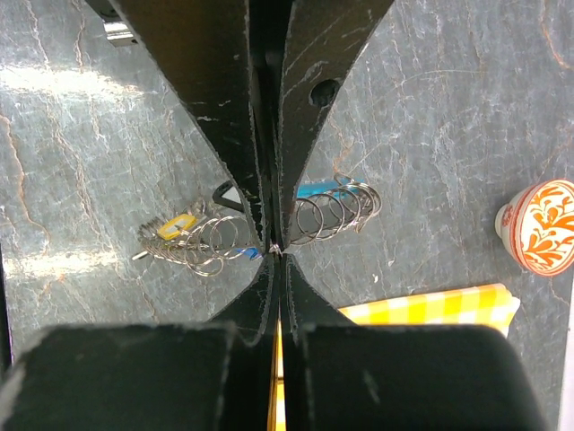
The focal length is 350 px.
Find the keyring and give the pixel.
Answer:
(334,216)

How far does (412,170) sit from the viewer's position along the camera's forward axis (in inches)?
15.63

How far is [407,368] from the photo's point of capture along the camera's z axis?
0.104 feet

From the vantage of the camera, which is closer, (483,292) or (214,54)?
(214,54)

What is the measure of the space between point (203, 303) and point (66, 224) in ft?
0.446

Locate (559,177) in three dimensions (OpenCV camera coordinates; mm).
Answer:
(380, -54, 481)

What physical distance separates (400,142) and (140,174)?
0.888 feet

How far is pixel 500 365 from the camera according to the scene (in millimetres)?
32

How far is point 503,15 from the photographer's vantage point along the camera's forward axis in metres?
0.417

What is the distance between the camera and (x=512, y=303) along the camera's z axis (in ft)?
1.487

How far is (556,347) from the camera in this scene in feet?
1.716

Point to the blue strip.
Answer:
(316, 190)

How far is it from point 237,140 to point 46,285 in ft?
0.915

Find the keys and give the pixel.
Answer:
(175, 229)

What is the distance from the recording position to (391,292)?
40.7 cm

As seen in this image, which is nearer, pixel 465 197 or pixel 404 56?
pixel 404 56

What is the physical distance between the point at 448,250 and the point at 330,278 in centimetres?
16.3

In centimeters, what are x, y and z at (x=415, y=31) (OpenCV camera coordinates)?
(14.2, -20.1, 37.9)

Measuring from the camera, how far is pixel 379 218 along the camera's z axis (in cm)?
39.0

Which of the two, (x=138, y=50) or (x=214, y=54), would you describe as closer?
(x=214, y=54)
